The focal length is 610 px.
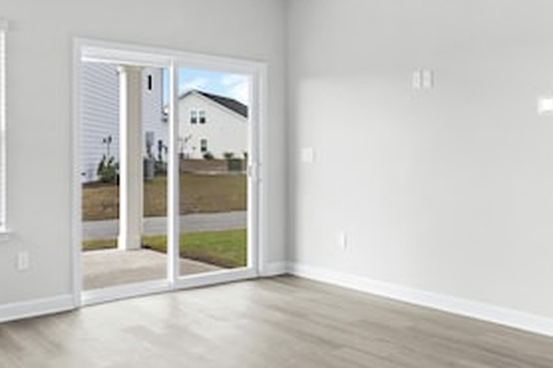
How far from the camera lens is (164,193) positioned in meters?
5.52

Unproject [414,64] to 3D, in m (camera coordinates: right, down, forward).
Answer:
(1.15, -1.01, 5.00)

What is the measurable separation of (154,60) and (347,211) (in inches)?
87.1

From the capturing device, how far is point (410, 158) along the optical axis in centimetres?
503

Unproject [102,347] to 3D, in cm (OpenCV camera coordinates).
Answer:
(-110, 102, 392)

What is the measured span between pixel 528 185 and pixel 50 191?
139 inches

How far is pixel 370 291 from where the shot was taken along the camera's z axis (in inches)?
212

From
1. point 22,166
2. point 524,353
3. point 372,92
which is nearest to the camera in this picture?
point 524,353

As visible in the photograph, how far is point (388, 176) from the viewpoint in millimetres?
5219

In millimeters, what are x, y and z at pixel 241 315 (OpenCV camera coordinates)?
(-263, 980, 4664)

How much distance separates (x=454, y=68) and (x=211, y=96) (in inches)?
89.7

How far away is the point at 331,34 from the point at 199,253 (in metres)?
2.46

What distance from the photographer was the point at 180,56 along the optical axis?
17.6 feet

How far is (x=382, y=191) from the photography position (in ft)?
17.3

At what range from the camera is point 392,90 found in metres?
5.18

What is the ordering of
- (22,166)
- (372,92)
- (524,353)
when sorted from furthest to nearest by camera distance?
(372,92)
(22,166)
(524,353)

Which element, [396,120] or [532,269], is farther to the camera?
[396,120]

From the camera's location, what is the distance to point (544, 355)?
378 cm

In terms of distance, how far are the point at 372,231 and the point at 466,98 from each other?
145 cm

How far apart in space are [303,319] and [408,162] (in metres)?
1.57

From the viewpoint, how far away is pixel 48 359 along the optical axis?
3693 millimetres

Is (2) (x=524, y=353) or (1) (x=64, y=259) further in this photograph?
(1) (x=64, y=259)
